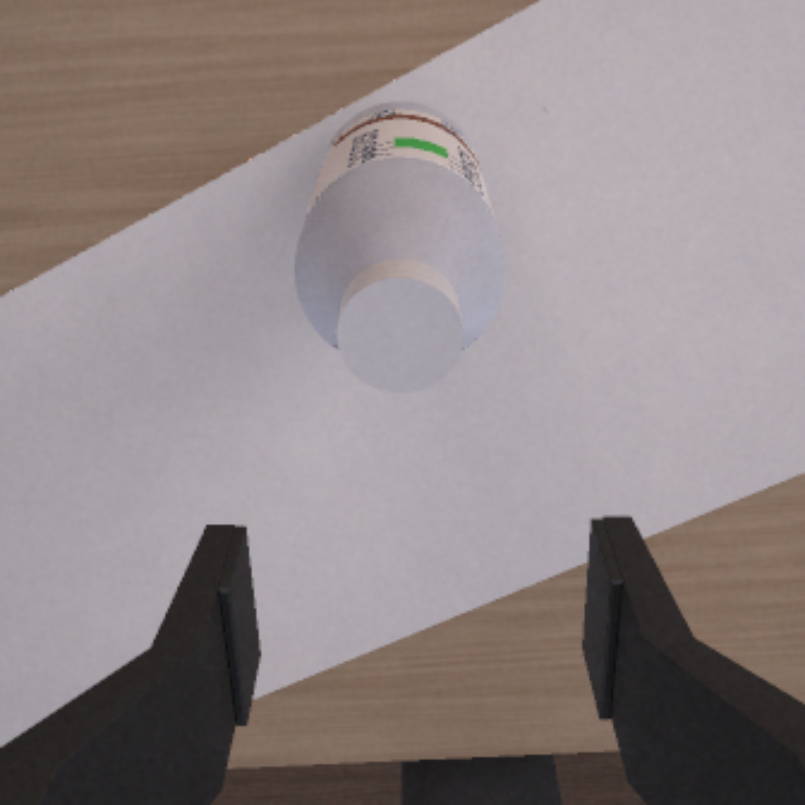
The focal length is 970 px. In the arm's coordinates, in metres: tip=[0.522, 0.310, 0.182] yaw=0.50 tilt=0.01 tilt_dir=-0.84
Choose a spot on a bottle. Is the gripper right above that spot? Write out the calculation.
Bottle: at (401, 247)
Going straight down, the gripper lands at: (412, 328)
Gap right in the image ≈ -0.002 m
Gap up in the image ≈ 0.013 m
Image right, in the arm's axes = (cos(yaw), sin(yaw)) = (cos(0.50), sin(0.50)) = (0.878, 0.479)
Image up, in the arm's axes = (-sin(yaw), cos(yaw)) = (-0.479, 0.878)
Move = gap right · image right + gap up · image up = -0.002 · (0.878, 0.479) + 0.013 · (-0.479, 0.878) = (-0.008, 0.010) m
New position = tip + move = (0.522, 0.310) + (-0.008, 0.010) = (0.514, 0.320) m
Distance to move = √((-0.008)² + 0.010²) = 0.013 m
Lined up (within 0.02 m)? 0.013 < 0.02, so yes
